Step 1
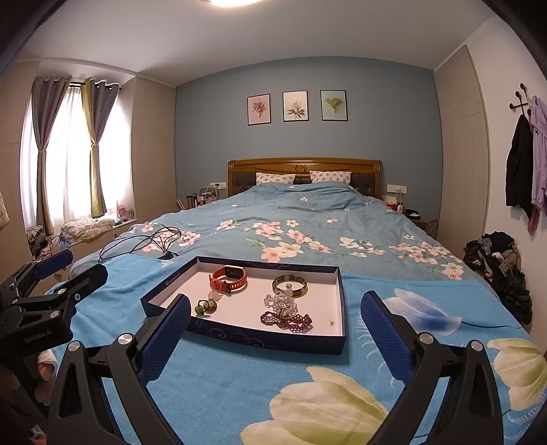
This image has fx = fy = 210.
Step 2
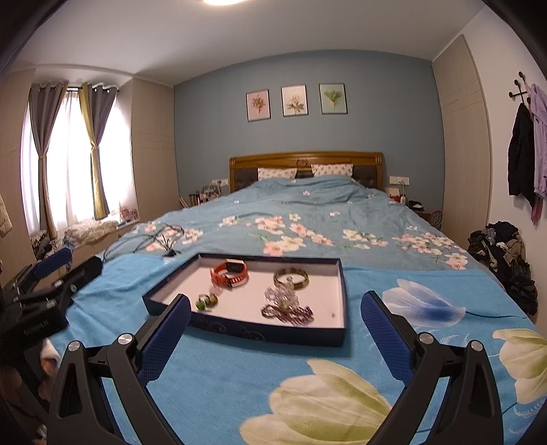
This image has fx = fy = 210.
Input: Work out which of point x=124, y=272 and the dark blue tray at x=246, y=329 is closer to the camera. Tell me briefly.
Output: the dark blue tray at x=246, y=329
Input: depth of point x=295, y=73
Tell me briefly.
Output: Around 1.93 m.
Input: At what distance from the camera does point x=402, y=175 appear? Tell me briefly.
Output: Looks like 2.00 m.
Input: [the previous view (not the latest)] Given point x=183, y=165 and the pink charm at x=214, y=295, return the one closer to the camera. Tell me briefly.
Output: It looks like the pink charm at x=214, y=295 is nearer.
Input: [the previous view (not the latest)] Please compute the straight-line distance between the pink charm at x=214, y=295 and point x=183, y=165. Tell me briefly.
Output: It comes to 2.90 m.
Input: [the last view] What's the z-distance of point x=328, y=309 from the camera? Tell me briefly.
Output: Its depth is about 0.28 m.
